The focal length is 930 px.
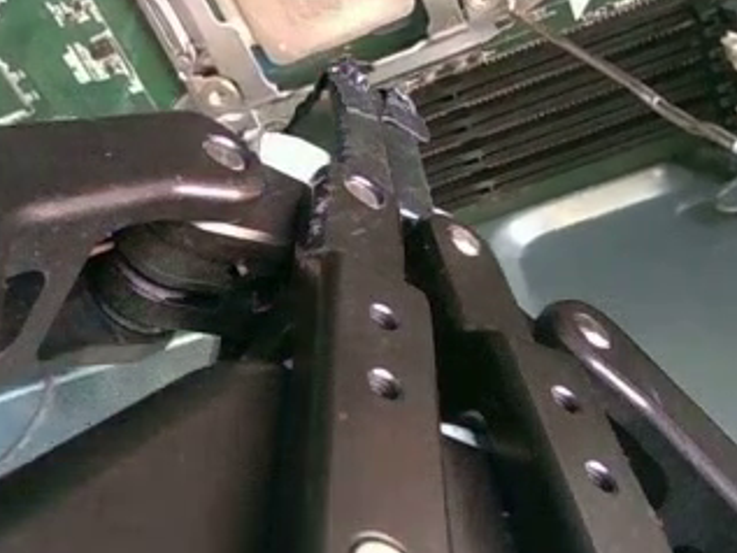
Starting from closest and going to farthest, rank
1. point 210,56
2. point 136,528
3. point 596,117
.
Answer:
1. point 136,528
2. point 210,56
3. point 596,117

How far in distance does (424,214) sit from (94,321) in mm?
49

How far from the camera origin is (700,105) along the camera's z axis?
23.9cm

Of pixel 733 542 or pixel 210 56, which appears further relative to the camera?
pixel 210 56

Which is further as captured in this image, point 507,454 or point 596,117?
point 596,117

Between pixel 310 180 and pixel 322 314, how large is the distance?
38 mm

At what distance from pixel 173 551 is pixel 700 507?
6.2cm

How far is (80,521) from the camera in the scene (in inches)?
2.50

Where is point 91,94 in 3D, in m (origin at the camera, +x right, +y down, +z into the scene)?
(-0.072, -0.047, 0.233)

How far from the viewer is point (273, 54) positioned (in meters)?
0.219

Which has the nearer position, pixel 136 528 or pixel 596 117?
pixel 136 528

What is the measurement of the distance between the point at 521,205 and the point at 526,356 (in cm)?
16.6

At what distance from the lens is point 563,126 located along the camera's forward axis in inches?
9.60

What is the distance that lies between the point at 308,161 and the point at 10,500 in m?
0.073

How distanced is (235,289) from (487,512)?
41mm

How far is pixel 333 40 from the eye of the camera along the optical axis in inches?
8.55

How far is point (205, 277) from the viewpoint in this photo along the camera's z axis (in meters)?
0.108

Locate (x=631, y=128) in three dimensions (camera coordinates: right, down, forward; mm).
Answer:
(69, -39, 245)

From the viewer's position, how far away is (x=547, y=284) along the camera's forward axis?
0.801ft

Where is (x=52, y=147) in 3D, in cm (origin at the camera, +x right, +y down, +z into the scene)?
(-3.2, -1.3, 9.2)

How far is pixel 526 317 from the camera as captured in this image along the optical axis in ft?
0.393

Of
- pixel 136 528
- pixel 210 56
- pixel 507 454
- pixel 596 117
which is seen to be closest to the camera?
pixel 136 528

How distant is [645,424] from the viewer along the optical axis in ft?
0.356
